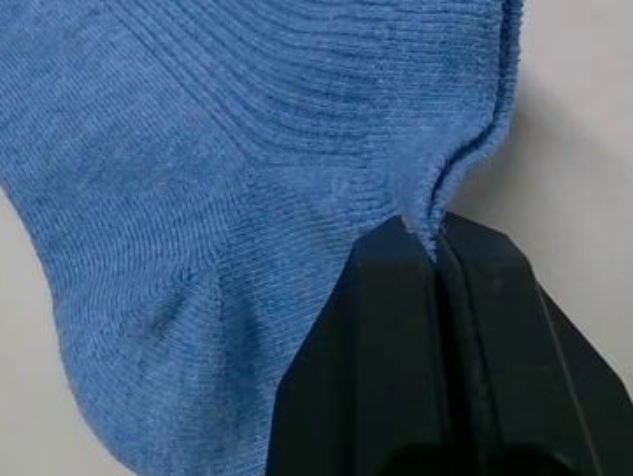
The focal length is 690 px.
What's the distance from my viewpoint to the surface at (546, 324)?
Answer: ~3 inches
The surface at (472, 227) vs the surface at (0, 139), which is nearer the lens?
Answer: The surface at (472, 227)
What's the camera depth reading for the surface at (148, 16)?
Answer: ~6 inches
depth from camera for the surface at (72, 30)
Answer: ~6 inches
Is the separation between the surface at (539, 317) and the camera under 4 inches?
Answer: Yep
